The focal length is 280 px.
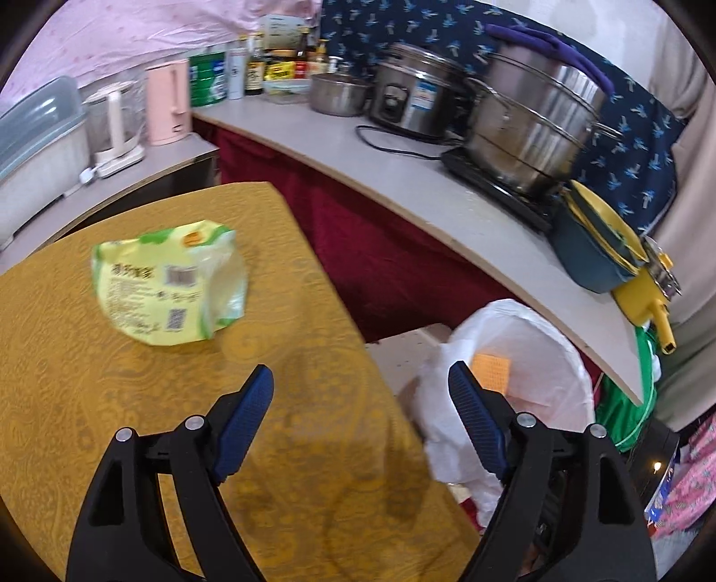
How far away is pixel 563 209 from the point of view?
0.419 meters

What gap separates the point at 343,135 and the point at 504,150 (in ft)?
1.181

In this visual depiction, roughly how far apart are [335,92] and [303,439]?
2.604 feet

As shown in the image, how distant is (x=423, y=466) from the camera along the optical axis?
8.11 inches

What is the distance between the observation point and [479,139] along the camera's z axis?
0.472m

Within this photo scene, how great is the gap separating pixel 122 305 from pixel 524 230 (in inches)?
25.53

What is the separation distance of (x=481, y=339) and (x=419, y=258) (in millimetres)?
238

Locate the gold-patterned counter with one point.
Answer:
[136, 422]

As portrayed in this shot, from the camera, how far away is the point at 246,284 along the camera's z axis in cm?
26.8

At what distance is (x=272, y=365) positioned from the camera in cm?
24.1

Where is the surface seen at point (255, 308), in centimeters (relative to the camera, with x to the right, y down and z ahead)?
(-10.9, 1.9, 27.7)

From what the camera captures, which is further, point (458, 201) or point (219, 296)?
point (458, 201)

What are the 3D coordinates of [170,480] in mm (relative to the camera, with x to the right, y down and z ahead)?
(-157, 159, 147)

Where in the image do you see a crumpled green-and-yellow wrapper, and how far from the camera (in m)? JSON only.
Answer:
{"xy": [168, 287], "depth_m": 0.215}

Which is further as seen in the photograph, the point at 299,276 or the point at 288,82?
the point at 288,82

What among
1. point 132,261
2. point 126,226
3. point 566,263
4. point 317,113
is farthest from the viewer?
point 317,113

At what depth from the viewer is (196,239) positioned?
8.21 inches

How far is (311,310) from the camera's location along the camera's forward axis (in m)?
0.292

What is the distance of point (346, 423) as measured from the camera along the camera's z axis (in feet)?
0.723
